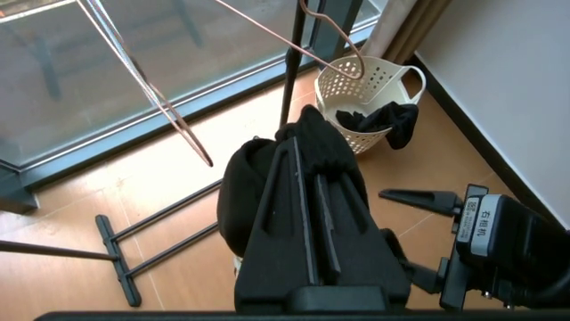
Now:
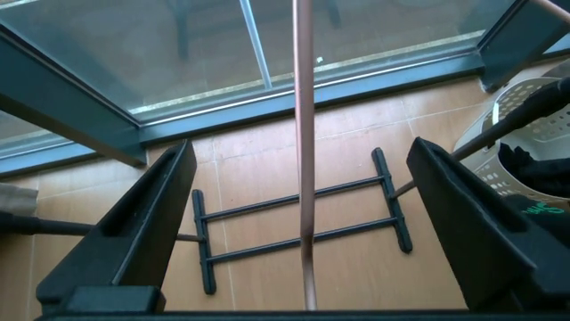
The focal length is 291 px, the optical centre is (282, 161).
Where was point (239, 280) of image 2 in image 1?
[162, 283]
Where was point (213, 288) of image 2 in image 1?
[138, 299]
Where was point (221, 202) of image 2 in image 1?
[128, 220]
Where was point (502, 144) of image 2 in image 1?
[341, 112]
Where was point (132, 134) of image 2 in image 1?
[13, 180]
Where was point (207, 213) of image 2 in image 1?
[115, 233]
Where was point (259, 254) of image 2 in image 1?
[176, 253]
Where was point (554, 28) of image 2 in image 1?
[341, 24]
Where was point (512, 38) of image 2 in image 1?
[325, 35]
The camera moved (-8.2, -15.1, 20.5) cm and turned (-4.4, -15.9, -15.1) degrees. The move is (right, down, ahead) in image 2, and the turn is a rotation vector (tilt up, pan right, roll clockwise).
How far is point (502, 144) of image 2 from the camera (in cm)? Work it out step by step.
Match in image 1: (341, 112)
Lens distortion: small
With the camera's turn undone = (341, 112) rotated by (4.4, 15.9, 15.1) degrees = (449, 113)
Parallax in x = 449 - 502 = -53 px
Pixels from centre = 449 - 282 = 167 px
Depth = (focal length · move right - pixels from centre · move ahead) / parallax = (291 · (-8.2) - 167 · 20.5) / (-53) = (-2386.2 - 3423.5) / (-53) = -5809.7 / (-53) = 109.6 cm
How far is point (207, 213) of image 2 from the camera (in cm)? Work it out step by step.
Match in image 1: (115, 233)
Lens distortion: small
With the camera's turn undone = (115, 233) rotated by (4.4, 15.9, 15.1) degrees = (202, 173)
Parallax in y = 173 - 213 = -40 px
Pixels from centre = 173 - 161 = 12 px
Depth = (focal length · move down - pixels from centre · move ahead) / parallax = (291 · (-15.1) - 12 · 20.5) / (-40) = (-4394.1 - 246) / (-40) = -4640.1 / (-40) = 116.0 cm
